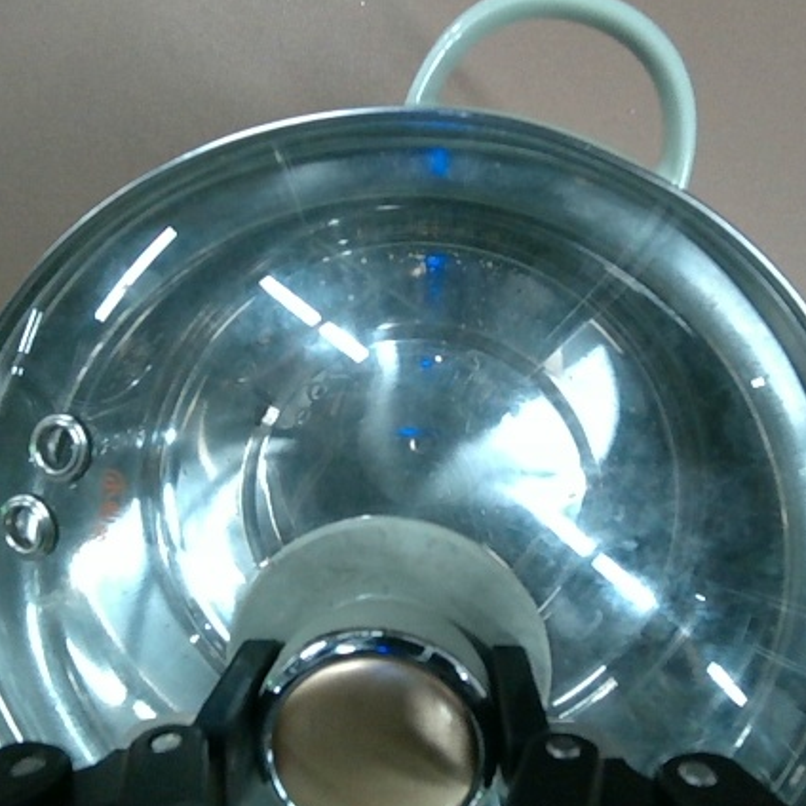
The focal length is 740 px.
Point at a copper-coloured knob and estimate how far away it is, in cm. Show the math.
Pixel: (377, 736)
Opposite edges: (268, 763), (476, 738)
Apparent size = √((476 − 268)² + (763 − 738)²) = 209 px
True size ≈ 3.7 cm
Depth = focal length × true size ÷ apparent size = 740 × 3.7 ÷ 209 = 13.1 cm
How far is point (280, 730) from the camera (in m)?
0.128
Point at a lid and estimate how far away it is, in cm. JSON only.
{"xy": [424, 402], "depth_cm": 20.0}
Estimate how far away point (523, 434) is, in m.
0.193
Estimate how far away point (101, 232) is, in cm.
16.8
